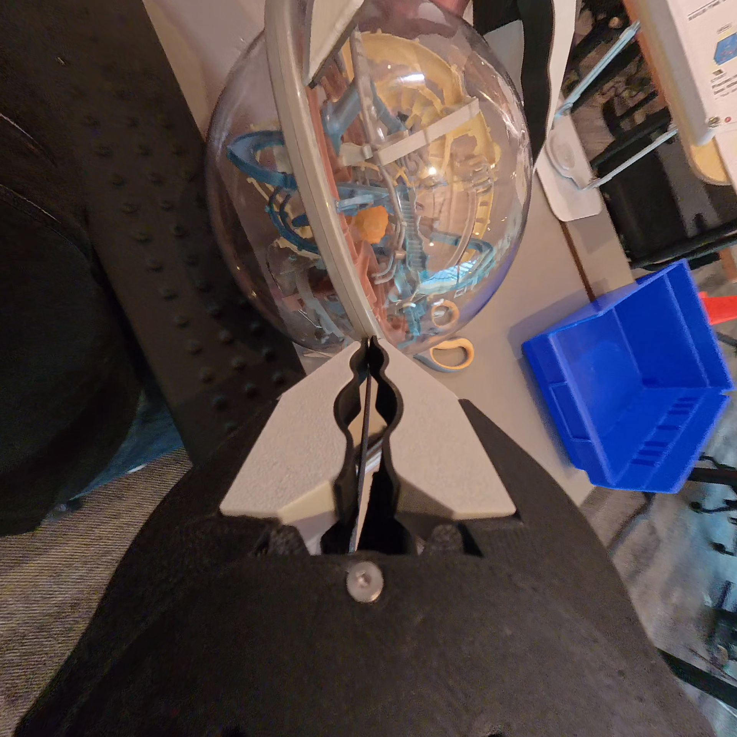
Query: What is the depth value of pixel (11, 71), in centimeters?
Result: 15.9
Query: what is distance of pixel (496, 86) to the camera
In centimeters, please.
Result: 14.0
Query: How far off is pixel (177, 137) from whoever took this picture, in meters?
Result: 0.241
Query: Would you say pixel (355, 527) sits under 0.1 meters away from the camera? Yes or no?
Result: no
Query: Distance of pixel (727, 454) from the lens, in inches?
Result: 99.1
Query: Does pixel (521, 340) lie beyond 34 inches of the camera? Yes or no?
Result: no
